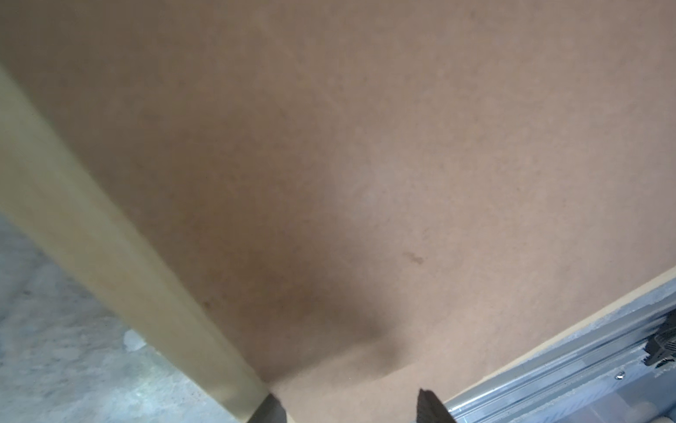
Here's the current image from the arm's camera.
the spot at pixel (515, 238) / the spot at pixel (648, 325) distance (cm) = 25.7
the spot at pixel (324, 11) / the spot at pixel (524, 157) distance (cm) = 5.9
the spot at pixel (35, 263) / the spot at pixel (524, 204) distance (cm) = 12.3
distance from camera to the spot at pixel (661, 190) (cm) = 10.5
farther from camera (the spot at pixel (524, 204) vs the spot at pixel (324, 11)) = spot at pixel (524, 204)
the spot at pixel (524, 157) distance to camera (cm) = 7.6
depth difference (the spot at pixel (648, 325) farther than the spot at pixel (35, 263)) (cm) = 15.8
